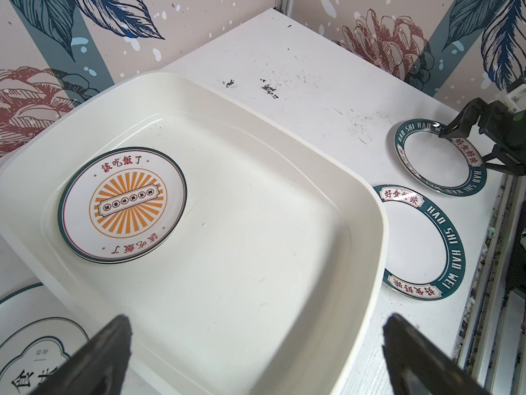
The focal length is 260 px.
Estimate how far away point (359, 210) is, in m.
0.387
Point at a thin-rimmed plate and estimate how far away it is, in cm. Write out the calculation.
Pixel: (426, 279)
Edges: (416, 192), (427, 300)
Span in pixels = √((427 - 416)² + (300 - 192)²) = 109 px
Real span ≈ 17.1 cm
Distance = focal length · real span / span in pixels = 260 · 17.1 / 109 = 40.8 cm
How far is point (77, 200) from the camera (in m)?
0.390
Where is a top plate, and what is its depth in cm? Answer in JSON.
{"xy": [449, 167], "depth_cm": 52.3}
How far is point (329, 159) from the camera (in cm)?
38.6
